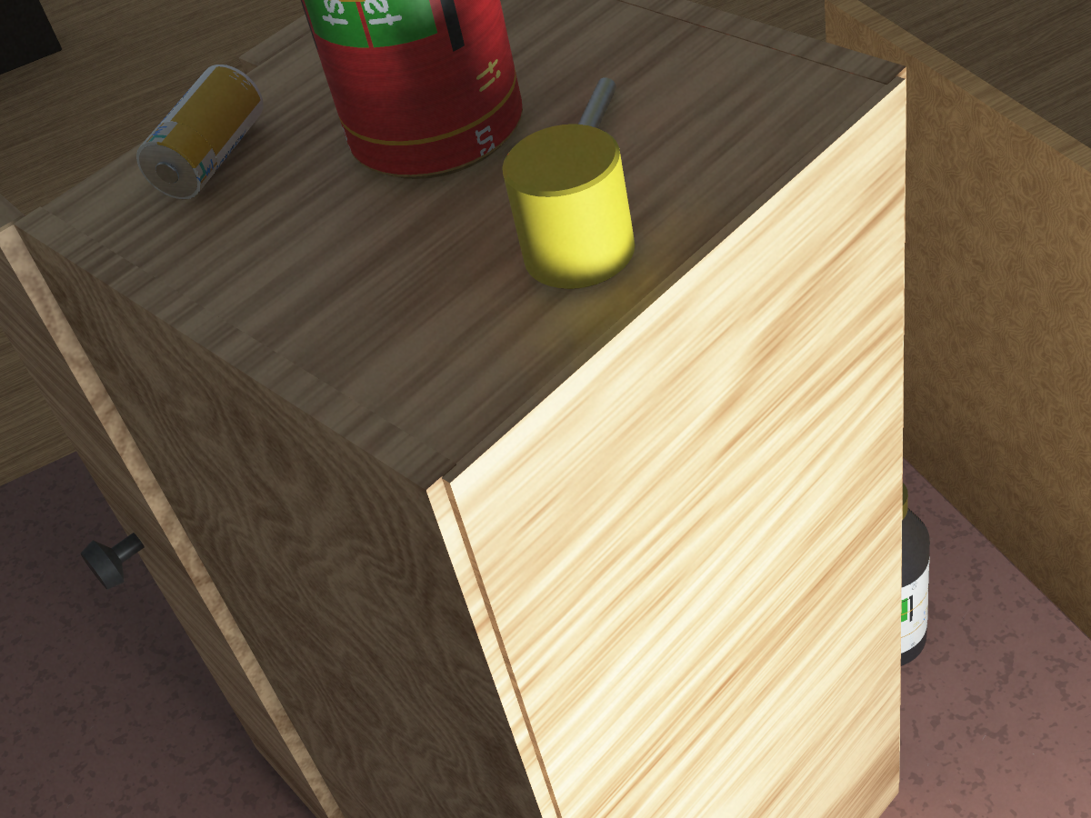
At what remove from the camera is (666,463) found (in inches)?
18.99

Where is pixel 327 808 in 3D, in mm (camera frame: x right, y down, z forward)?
(-130, 238, 837)

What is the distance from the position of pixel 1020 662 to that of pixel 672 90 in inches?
21.07

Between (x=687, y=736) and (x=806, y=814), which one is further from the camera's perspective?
(x=806, y=814)

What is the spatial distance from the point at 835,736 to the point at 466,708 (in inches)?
11.20

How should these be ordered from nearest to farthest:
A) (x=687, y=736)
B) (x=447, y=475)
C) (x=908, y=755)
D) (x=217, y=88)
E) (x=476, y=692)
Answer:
(x=447, y=475) → (x=476, y=692) → (x=217, y=88) → (x=687, y=736) → (x=908, y=755)

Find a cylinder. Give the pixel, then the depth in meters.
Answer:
[570, 205], 0.422 meters

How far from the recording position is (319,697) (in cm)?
67.9

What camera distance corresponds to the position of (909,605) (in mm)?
864

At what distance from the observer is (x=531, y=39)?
55.7cm

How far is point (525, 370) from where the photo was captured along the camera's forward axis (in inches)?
16.70

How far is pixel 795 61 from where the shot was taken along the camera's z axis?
51.4 centimetres

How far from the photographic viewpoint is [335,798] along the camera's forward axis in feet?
2.72

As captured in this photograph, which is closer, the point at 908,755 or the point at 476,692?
the point at 476,692

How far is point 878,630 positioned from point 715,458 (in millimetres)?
244

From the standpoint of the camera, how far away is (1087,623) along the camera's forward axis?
4.452 ft

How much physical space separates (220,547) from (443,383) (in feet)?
0.79

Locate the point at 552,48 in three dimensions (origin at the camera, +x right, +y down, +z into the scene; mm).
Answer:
(3, -141, 549)
